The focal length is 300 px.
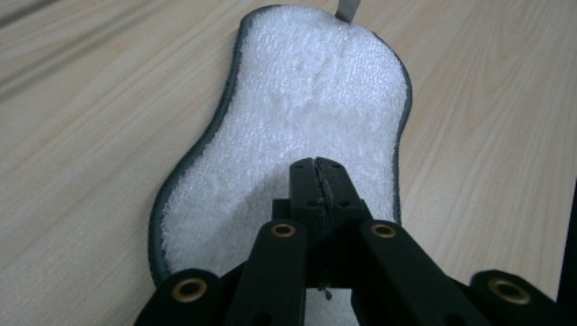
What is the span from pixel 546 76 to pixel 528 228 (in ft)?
0.433

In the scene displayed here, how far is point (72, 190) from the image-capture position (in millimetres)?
114

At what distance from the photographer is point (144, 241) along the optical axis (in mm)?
109

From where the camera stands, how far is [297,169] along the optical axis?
102 millimetres

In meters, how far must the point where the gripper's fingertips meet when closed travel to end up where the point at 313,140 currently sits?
0.026

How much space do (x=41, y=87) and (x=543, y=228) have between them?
257mm

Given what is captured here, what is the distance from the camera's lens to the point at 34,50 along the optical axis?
134 mm

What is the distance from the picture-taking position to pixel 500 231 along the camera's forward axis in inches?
5.97

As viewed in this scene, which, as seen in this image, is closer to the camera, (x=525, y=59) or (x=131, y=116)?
(x=131, y=116)

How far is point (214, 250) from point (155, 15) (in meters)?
0.135

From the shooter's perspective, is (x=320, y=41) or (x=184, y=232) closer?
(x=184, y=232)

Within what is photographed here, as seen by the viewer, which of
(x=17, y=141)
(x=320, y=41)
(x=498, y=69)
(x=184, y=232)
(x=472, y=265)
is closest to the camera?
(x=184, y=232)

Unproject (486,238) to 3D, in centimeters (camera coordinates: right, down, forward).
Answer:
(10.0, 3.8, 14.8)

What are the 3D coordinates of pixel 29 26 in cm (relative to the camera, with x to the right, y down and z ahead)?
(-12.3, -6.5, 13.9)

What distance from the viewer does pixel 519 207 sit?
0.528ft

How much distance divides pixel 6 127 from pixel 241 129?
9.5 centimetres

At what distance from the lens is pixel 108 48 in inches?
5.66

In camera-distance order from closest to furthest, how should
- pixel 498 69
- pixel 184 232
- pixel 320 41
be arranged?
pixel 184 232
pixel 320 41
pixel 498 69

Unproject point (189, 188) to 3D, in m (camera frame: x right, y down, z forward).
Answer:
(-0.033, 0.008, 0.099)

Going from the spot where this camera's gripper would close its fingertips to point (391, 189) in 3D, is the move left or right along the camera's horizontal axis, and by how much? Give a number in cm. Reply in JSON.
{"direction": "right", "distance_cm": 3.8}

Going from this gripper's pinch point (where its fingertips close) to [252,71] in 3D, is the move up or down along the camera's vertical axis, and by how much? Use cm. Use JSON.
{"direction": "up", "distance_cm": 5.2}

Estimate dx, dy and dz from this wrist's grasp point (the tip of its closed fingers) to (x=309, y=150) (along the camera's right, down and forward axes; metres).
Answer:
(0.000, -0.013, 0.015)

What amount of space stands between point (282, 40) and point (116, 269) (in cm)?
13.3

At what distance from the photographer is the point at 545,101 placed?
0.204 meters

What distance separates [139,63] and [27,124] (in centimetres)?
5.3

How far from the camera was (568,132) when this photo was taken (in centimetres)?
19.6

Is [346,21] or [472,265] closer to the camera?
[472,265]
